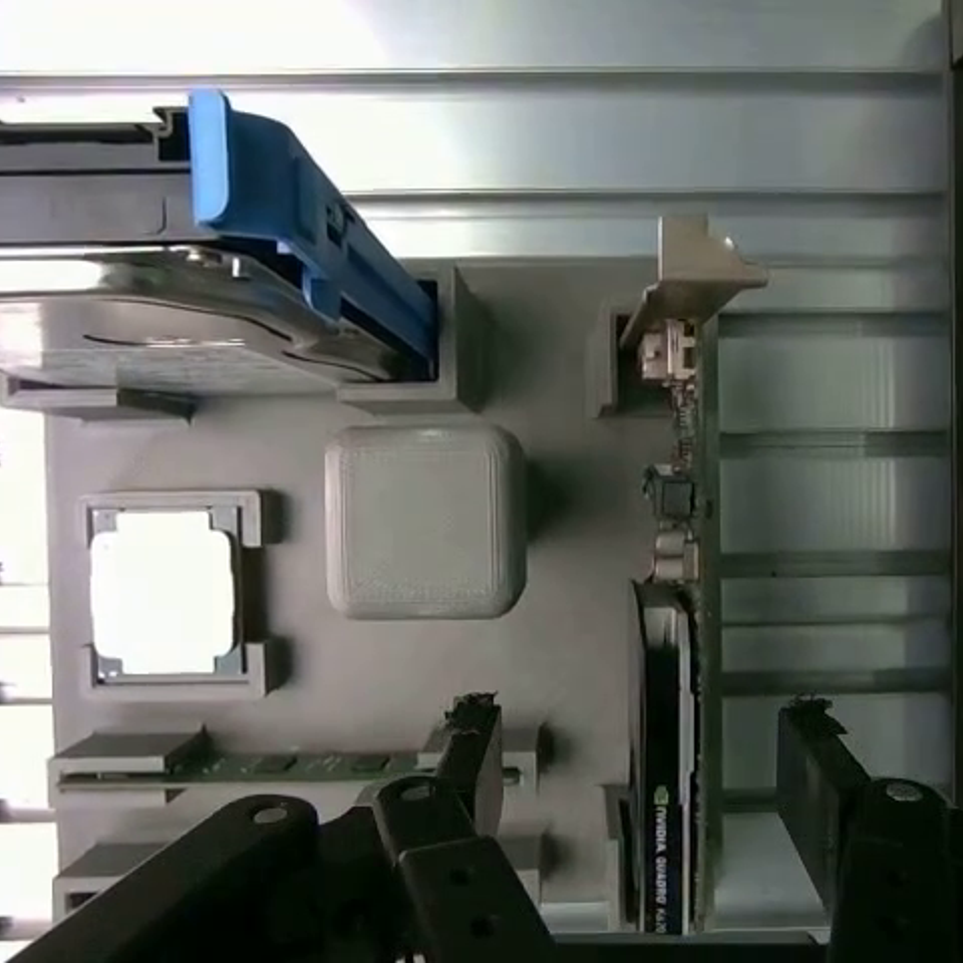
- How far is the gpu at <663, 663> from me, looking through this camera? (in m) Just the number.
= 0.183
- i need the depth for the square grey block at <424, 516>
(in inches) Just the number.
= 4.6
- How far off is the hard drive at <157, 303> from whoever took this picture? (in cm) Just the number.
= 11.8
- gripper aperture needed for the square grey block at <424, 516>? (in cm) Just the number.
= 3.0
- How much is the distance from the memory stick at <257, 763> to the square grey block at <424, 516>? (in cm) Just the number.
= 17.7
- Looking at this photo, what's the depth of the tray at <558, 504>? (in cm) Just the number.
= 25.8
